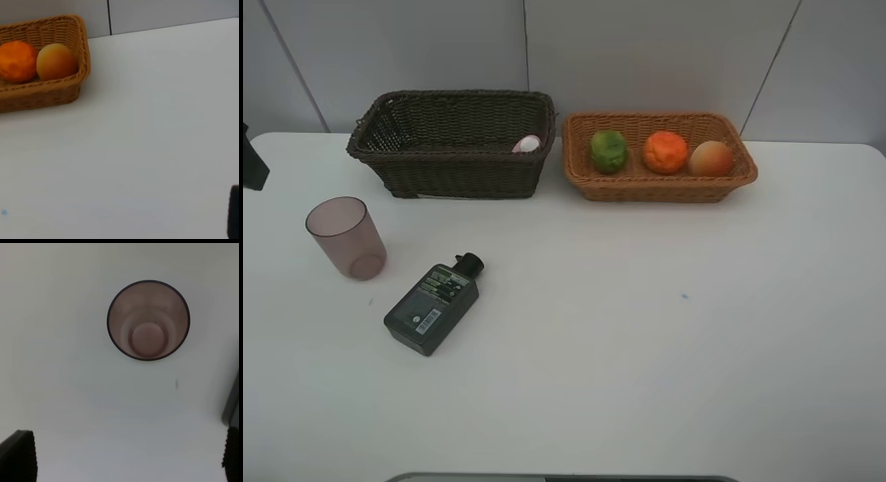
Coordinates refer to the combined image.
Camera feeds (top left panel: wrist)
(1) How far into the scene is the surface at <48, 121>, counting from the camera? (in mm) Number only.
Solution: 529
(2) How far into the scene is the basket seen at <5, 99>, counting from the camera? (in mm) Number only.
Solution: 499
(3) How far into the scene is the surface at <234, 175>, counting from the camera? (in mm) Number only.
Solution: 439
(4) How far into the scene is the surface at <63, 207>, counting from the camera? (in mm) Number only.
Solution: 422
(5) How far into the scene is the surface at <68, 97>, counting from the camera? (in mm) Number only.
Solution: 533
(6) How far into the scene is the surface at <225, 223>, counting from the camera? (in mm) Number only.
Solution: 395
